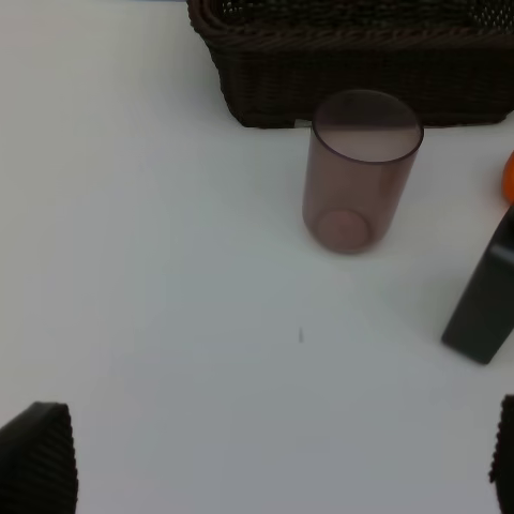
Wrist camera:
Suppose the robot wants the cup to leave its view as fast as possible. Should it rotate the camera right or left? Left
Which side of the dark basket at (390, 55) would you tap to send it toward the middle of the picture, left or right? Right
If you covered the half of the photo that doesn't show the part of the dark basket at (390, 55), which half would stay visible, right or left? Right
